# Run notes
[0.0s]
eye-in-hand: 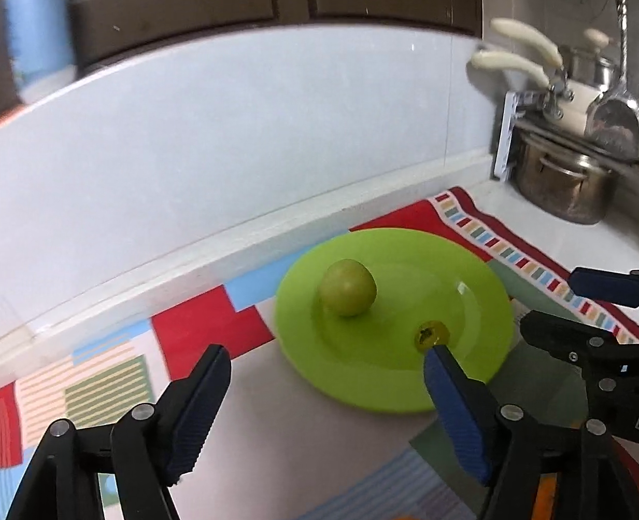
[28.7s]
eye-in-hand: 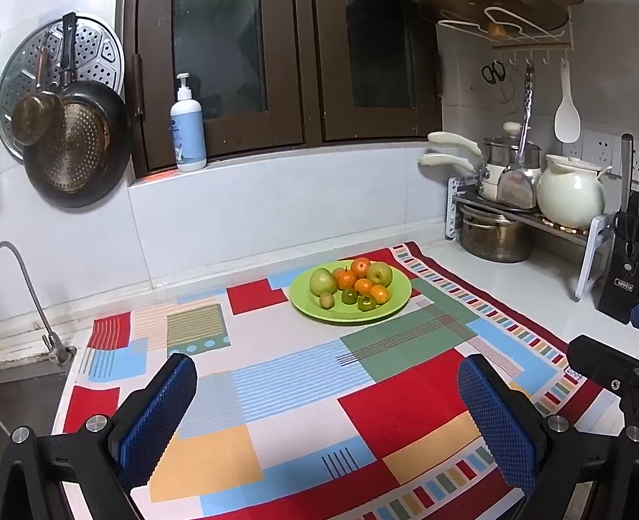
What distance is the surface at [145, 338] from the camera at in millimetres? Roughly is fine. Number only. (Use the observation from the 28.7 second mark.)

492

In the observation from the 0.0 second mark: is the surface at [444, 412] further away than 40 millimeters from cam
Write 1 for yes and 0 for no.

1

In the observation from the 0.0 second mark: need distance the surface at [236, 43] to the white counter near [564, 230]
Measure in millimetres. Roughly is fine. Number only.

493

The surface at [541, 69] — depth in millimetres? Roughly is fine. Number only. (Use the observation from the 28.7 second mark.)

495

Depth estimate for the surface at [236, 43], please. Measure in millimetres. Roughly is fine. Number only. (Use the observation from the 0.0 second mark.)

222

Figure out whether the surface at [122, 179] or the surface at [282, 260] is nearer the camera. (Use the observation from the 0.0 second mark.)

surface at [122, 179]

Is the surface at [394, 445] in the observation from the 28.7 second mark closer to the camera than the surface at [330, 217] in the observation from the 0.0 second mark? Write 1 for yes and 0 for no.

1

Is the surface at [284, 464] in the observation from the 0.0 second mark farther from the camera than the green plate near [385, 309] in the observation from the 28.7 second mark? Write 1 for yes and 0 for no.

0

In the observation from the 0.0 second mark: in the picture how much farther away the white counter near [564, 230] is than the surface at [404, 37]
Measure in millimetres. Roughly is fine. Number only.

85

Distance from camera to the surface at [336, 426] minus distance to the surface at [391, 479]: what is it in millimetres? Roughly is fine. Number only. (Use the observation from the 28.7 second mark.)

72

